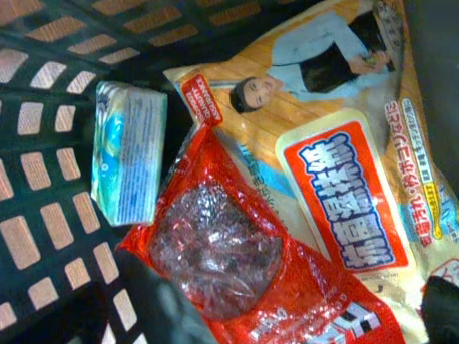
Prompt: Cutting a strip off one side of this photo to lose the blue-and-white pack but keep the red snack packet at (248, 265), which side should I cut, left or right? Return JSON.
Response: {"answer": "left"}

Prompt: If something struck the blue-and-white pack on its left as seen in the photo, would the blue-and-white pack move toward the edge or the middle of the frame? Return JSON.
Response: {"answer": "the middle"}

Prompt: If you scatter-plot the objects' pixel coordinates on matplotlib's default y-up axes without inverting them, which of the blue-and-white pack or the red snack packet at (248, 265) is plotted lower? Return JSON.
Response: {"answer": "the blue-and-white pack"}

